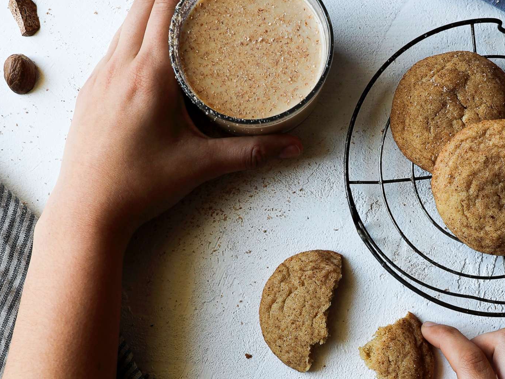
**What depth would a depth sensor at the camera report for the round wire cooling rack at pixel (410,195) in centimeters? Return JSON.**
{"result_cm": 60.0}

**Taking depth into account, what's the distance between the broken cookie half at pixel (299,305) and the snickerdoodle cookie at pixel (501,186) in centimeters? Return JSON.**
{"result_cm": 12.6}

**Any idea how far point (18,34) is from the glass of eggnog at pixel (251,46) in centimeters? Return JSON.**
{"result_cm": 15.0}

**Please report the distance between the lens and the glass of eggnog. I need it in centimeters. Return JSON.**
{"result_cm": 55.7}

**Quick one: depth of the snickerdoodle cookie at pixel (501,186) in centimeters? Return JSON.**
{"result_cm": 54.3}

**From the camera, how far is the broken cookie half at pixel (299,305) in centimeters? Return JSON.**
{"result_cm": 57.8}

